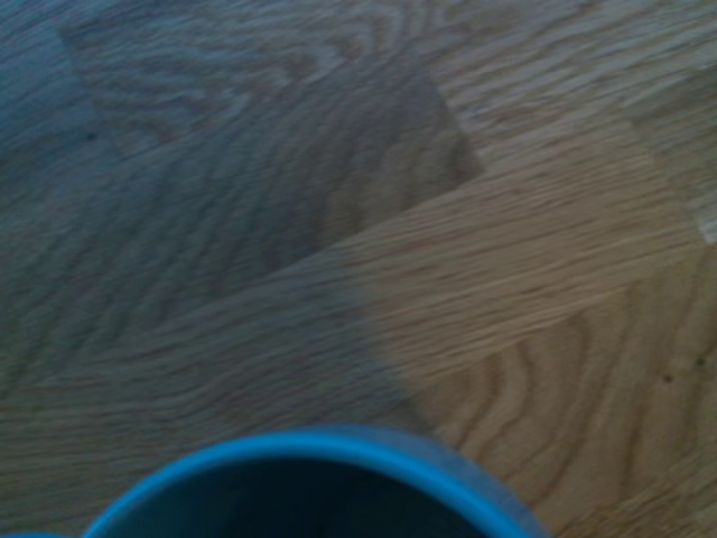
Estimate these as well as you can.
What is the depth value of pixel (2, 35) in centimeters? A rough figure will do. approx. 22 cm
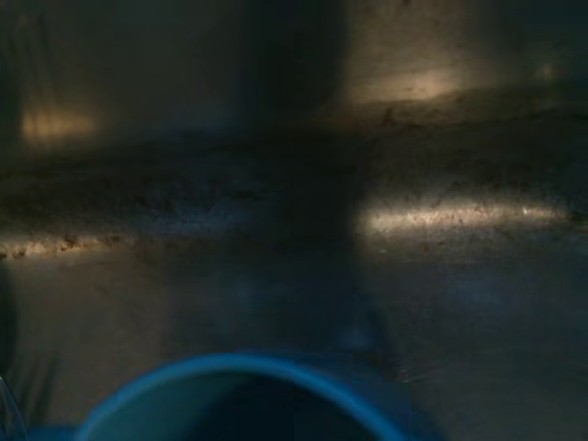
What is the depth value of pixel (277, 225) in centimeters? A rough figure will do. approx. 20 cm
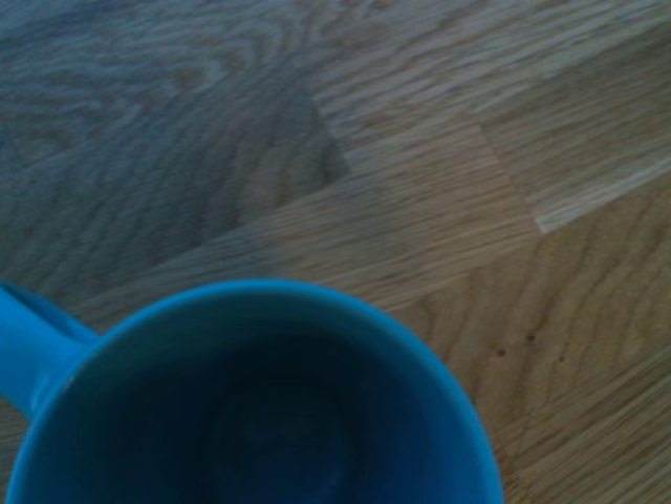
What is the depth value of pixel (69, 212) in centimeters? A rough figure will do. approx. 21 cm
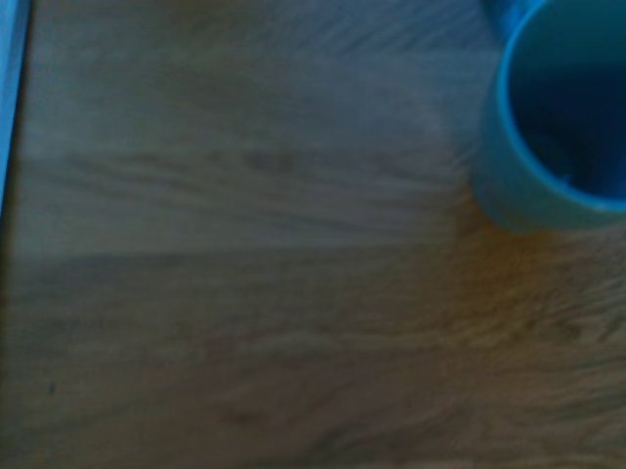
What is the depth value of pixel (167, 107) in centimeters? A rough figure will do. approx. 49 cm
